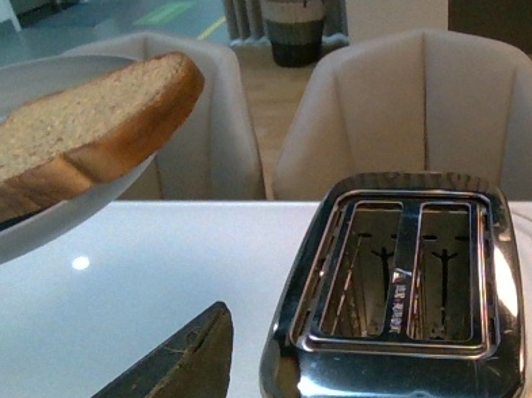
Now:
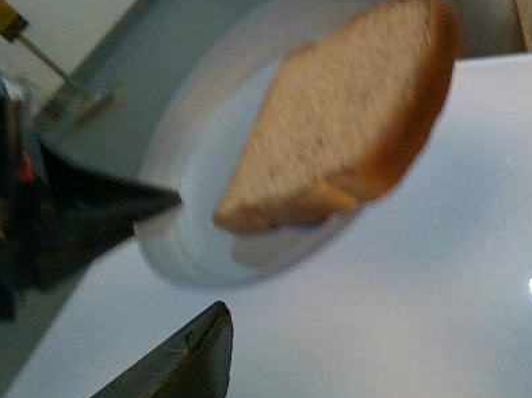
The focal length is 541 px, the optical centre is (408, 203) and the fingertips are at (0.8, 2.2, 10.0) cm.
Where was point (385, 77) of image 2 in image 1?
[136, 95]
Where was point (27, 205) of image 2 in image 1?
out of view
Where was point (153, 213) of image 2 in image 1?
out of view
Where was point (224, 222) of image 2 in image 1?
out of view
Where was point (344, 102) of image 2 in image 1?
[91, 114]
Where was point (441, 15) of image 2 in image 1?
[192, 65]
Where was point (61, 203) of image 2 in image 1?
out of view
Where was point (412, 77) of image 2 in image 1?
[162, 89]
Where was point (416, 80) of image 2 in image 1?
[165, 91]
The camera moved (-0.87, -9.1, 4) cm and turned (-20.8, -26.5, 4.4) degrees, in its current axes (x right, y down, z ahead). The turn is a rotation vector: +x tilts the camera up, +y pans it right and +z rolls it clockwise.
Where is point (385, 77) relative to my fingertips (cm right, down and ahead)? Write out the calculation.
Match in image 1: (136, 95)
Lens distortion: small
With the camera's turn undone = (136, 95) rotated by (20.8, 26.5, -4.4) degrees = (377, -97)
Disparity in y = -97 − 77 = -174 px
Pixels from centre = -97 − 203 = -300 px
Depth = (focal length × move down − pixels from centre × move ahead) / disparity = (541 × (-9.1) − (-300) × 4) / (-174) = (-4923.1 − (-1200)) / (-174) = -3723.1 / (-174) = 21.4 cm
Right of the camera = (x − centre x) × depth / focal length = (385 − 408) × 21.4 / 541 = -0.9 cm
Down from the camera = (y − centre y) × depth / focal length = (77 − 203) × 21.4 / 541 = -5.0 cm
Offset = (right, down, depth) − fingertips = (-0.9, -5.0, 21.4) − (0.8, 2.2, 10.0) = (-1.7, -7.2, 11.4) cm
Would the fingertips close on that exact spot? no
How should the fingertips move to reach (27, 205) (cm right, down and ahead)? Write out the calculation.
Match in image 1: out of view, so can't triangulate
Depth by eye ≈ 25.8 cm
Right of the camera ≈ -18.4 cm
Down from the camera ≈ 0.1 cm
Offset = (right, down, depth) − fingertips = (-18.4, 0.1, 25.8) − (0.8, 2.2, 10.0) = (-19.2, -2.1, 15.8) cm
Would the fingertips close on that exact spot? no
